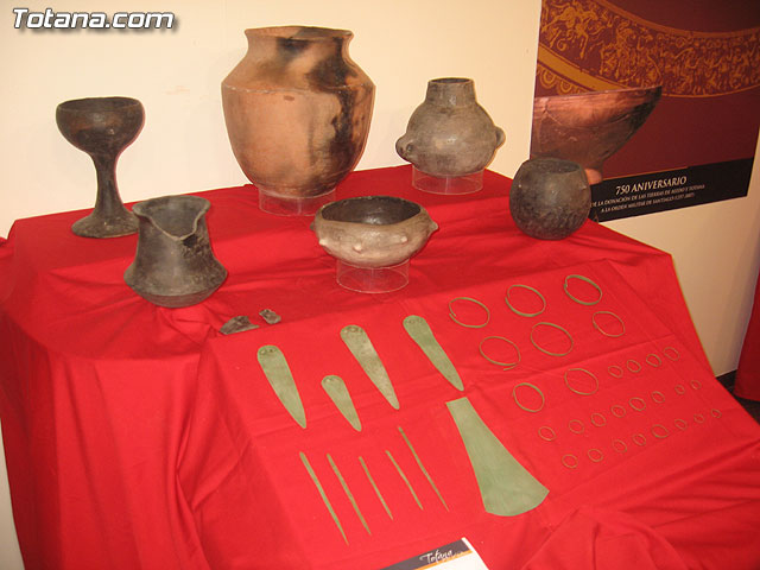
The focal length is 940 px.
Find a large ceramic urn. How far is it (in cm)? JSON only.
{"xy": [297, 111], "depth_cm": 146.4}
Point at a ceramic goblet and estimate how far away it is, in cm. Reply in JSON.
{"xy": [103, 151], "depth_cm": 150.1}
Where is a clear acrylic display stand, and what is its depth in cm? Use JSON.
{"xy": [292, 203], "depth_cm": 165.0}
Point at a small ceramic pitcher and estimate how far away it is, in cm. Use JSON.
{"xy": [173, 253], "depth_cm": 133.6}
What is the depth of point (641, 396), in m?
1.370
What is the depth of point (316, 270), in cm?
152.3
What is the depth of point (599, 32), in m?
2.089
